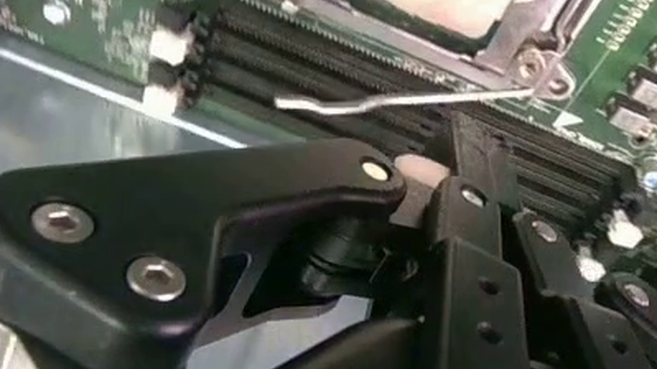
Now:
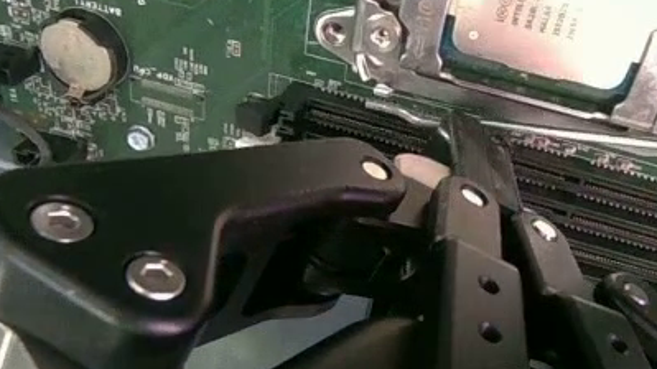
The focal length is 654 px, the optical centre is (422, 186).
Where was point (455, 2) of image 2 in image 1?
out of view
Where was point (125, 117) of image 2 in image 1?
out of view
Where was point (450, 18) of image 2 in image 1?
out of view
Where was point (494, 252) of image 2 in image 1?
on the gripper
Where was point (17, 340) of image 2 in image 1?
on the gripper
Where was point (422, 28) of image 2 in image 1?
out of view
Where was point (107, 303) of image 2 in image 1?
on the gripper
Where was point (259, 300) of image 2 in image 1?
on the gripper
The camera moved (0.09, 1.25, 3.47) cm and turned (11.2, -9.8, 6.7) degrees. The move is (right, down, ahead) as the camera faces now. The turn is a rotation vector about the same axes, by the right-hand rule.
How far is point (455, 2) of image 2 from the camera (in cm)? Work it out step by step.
In image 1: out of view, so can't triangulate
Depth by eye ≈ 14.0 cm
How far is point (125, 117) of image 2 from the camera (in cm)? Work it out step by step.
In image 1: out of view, so can't triangulate
Depth by eye ≈ 18.5 cm
